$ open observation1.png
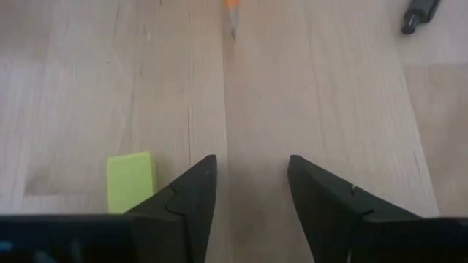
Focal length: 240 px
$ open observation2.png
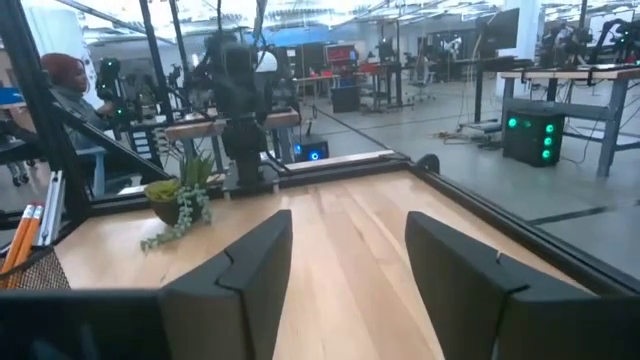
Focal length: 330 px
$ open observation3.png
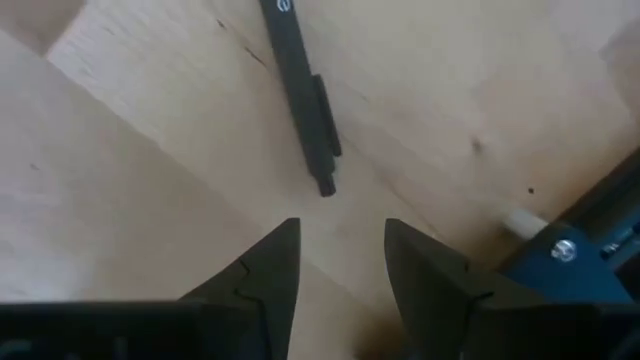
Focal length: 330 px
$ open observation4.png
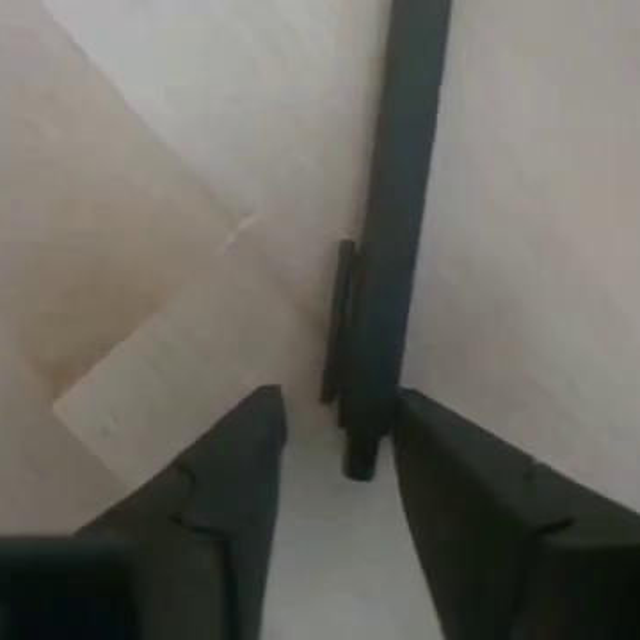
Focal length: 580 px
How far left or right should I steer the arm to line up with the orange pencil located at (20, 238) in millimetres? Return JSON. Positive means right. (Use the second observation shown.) {"right_mm": -330}
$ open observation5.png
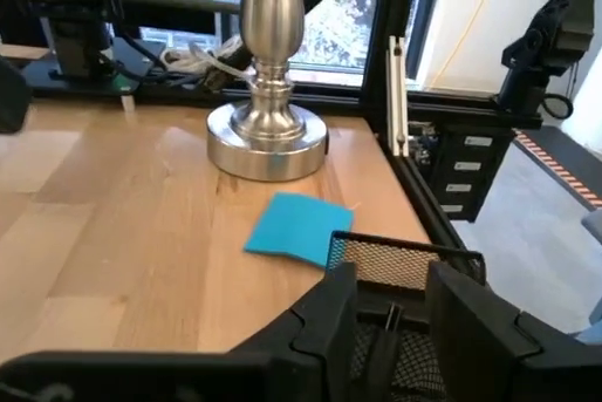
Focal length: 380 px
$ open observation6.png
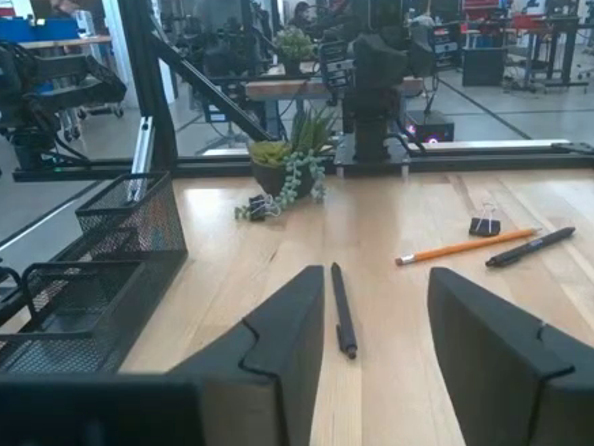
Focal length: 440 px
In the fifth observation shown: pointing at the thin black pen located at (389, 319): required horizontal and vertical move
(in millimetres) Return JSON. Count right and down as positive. {"right_mm": 18, "down_mm": 100}
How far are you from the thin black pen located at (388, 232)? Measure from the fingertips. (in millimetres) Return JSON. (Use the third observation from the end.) {"result_mm": 36}
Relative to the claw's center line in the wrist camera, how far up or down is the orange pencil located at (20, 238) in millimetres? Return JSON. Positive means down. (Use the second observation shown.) {"down_mm": 124}
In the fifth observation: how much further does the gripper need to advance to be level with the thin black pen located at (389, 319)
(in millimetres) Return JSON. {"result_mm": 122}
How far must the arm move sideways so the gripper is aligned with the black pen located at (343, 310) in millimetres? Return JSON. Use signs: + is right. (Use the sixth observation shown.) {"right_mm": -5}
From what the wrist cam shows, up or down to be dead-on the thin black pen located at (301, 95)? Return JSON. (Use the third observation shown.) {"result": "up"}
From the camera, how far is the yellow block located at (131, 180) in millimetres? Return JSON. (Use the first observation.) {"result_mm": 100}
